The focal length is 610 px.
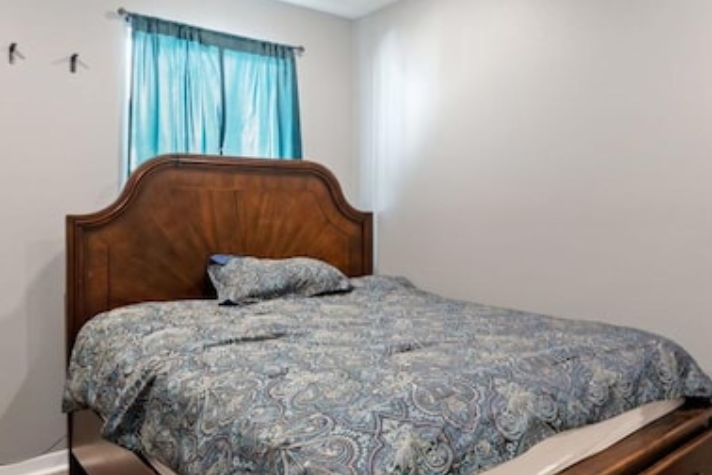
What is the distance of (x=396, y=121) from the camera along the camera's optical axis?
3745 millimetres

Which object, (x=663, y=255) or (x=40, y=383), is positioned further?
(x=40, y=383)

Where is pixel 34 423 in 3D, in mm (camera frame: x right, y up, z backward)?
(-1492, -872, -3153)

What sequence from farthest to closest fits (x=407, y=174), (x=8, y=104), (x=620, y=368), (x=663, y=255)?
(x=407, y=174) → (x=8, y=104) → (x=663, y=255) → (x=620, y=368)

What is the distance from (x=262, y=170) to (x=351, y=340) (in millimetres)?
1617

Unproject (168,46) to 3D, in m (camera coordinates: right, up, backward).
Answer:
(-0.98, 1.03, -3.39)

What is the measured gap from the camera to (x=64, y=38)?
3.15 metres

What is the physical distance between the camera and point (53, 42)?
3.13 metres

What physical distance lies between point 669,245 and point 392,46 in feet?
7.14

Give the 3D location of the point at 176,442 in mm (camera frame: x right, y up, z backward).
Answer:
(-483, -561, -1781)

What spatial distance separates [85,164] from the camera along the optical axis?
127 inches

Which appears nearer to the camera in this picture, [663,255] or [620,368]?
[620,368]

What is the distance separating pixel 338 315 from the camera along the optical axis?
8.69 ft

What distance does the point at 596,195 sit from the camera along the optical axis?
8.36 ft

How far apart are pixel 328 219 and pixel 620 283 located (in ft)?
5.99

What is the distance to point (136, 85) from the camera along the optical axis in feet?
10.8

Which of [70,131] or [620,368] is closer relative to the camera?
[620,368]

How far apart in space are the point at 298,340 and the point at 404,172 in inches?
69.3

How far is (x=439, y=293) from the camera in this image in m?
3.47

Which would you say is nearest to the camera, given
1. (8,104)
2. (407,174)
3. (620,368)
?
(620,368)

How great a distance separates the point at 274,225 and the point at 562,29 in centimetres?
187

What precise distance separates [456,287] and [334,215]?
90 centimetres

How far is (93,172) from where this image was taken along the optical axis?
3.26 meters
